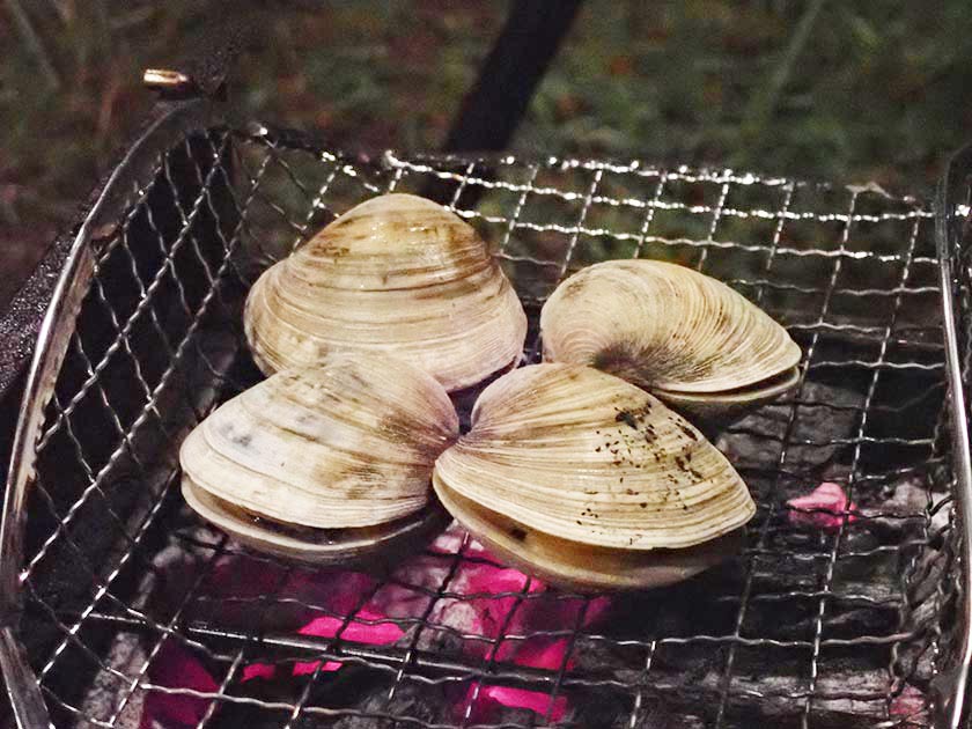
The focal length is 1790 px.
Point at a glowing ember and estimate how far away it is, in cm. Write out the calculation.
Location: (823, 508)
Edge pixels: (789, 512), (856, 506)
Apparent span = sqrt((856 - 789)^2 + (512 - 506)^2) = 67 px
True span ≈ 2.1 cm
Depth = focal length * true span / apparent span = 1790 * 2.1 / 67 = 56.1 cm
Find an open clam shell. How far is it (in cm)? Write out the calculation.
Location: (590, 481)
Edge pixels: (451, 447), (743, 523)
Apparent span = sqrt((743 - 451)^2 + (523 - 447)^2) = 302 px
True span ≈ 8.2 cm
Depth = focal length * true span / apparent span = 1790 * 8.2 / 302 = 48.6 cm
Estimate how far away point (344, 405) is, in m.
0.51
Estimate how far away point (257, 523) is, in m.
0.49
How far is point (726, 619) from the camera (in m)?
0.53
